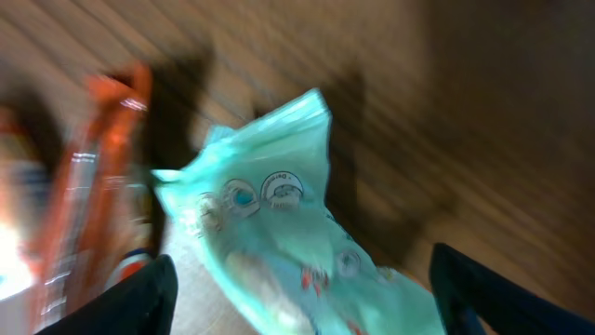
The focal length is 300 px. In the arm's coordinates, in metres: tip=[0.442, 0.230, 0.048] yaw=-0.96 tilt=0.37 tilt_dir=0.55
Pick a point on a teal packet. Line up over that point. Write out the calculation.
Teal packet: pixel (278, 232)
Spot straight below the gripper: (293, 259)
Gap right in the image ~ -0.006 m
Gap up in the image ~ 0.009 m
Image right, in the arm's axes = (cos(yaw), sin(yaw)) = (cos(-0.96), sin(-0.96)) = (0.574, -0.819)
Image up, in the arm's axes = (-sin(yaw), cos(yaw)) = (0.819, 0.574)
Move = gap right * image right + gap up * image up = -0.006 * (0.574, -0.819) + 0.009 * (0.819, 0.574) = (0.004, 0.010) m
New position = tip + move = (0.442, 0.230) + (0.004, 0.010) = (0.446, 0.240) m
Distance to move = sqrt(0.004**2 + 0.010**2) = 0.011 m
Lined up already (within 0.02 m)? 0.011 < 0.02, so yes
